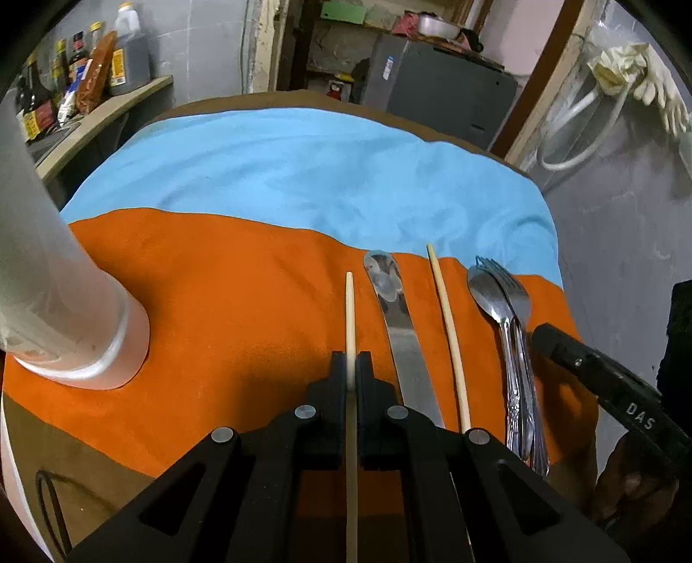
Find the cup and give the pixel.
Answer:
[74,321]

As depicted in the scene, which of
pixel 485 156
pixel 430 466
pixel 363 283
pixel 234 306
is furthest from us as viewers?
pixel 485 156

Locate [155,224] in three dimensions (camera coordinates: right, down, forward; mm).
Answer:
(-123, -43, 134)

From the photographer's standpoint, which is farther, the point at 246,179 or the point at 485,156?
the point at 485,156

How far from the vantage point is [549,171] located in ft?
1.837

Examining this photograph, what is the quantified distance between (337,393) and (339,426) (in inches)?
0.60

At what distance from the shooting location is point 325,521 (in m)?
0.083

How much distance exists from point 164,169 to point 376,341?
0.201 meters

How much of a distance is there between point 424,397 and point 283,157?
7.45 inches

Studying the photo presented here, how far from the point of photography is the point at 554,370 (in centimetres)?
15.5

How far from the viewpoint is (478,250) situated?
193 millimetres

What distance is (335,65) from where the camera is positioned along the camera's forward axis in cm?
122.9

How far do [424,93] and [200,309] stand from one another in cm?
99.6

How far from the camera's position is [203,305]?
0.123 meters

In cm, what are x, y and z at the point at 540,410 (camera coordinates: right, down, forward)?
(13.4, 8.2, 13.5)

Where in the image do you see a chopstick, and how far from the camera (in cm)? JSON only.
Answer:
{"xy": [350, 312], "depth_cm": 14.1}

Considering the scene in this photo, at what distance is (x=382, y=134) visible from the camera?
0.718 feet

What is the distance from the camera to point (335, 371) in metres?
0.102

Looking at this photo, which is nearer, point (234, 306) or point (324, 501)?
point (324, 501)
